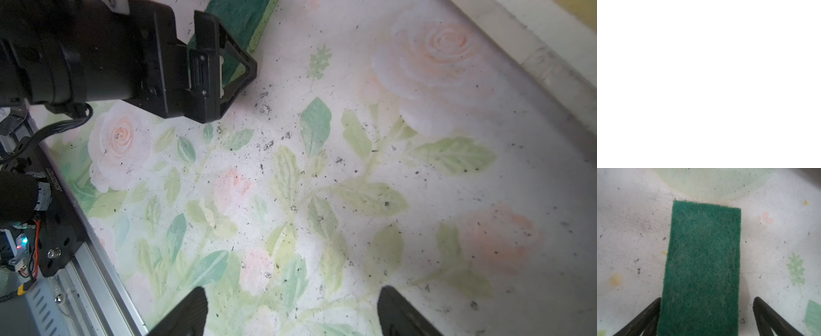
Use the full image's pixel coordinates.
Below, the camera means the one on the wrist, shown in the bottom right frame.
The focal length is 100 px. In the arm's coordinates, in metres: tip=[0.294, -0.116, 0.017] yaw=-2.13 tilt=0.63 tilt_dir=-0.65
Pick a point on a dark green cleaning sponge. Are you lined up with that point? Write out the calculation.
Dark green cleaning sponge: at (703, 263)
Going straight down, the gripper lands at: (708, 304)
Gap right in the image ~ -0.006 m
Gap up in the image ~ 0.038 m
Image right, in the arm's axes = (cos(yaw), sin(yaw)) = (cos(-2.13), sin(-2.13)) = (-0.531, -0.848)
Image up, in the arm's axes = (-sin(yaw), cos(yaw)) = (0.848, -0.531)
Move = gap right * image right + gap up * image up = -0.006 * (-0.531, -0.848) + 0.038 * (0.848, -0.531) = (0.035, -0.015) m
New position = tip + move = (0.294, -0.116) + (0.035, -0.015) = (0.329, -0.131) m
Length of the move = sqrt(0.035**2 + (-0.015)**2) = 0.038 m
Lined up (within 0.02 m)? 0.038 >= 0.02, so no
